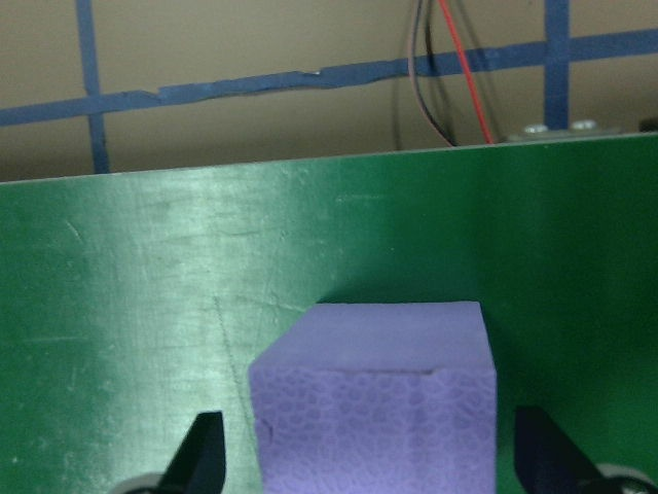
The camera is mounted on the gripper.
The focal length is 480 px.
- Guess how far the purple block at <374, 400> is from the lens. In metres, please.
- ~0.121 m
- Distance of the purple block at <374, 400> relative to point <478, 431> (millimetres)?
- ~26 mm
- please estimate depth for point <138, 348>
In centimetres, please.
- ~20.2 cm
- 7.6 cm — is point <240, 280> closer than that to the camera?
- no
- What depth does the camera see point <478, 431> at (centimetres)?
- ~11.7 cm
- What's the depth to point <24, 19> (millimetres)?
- ~271 mm
